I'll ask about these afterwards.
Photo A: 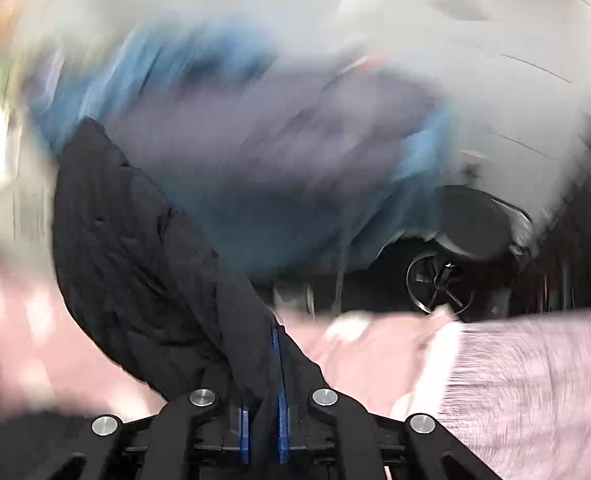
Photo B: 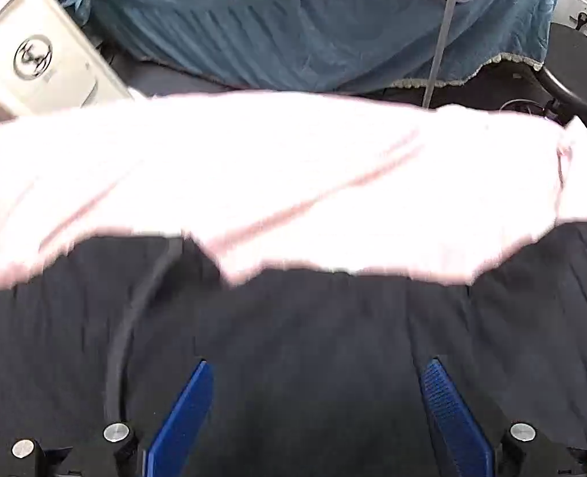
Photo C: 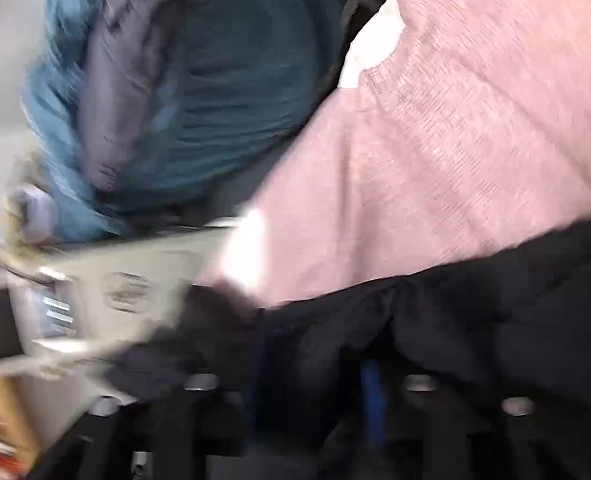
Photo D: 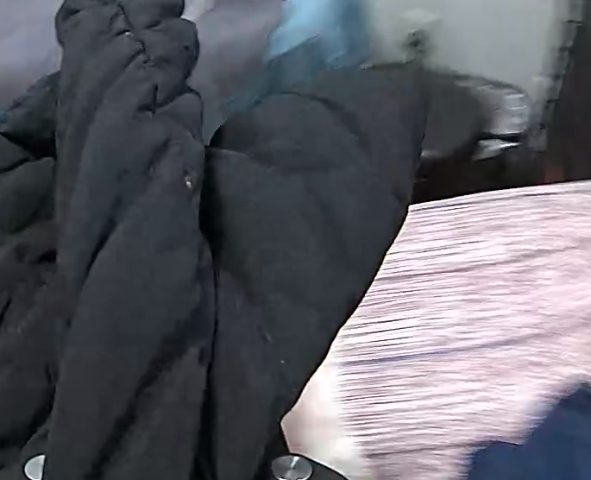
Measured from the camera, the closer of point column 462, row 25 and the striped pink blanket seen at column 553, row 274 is the striped pink blanket seen at column 553, row 274.
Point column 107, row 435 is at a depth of 7cm.
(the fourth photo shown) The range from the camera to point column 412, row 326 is 47cm.
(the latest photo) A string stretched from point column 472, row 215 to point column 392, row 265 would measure 11cm.
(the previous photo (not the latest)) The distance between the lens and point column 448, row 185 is 13cm.
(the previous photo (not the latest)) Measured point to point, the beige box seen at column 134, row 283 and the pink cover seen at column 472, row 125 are 117cm apart.
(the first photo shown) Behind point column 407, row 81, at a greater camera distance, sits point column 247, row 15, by 34cm.
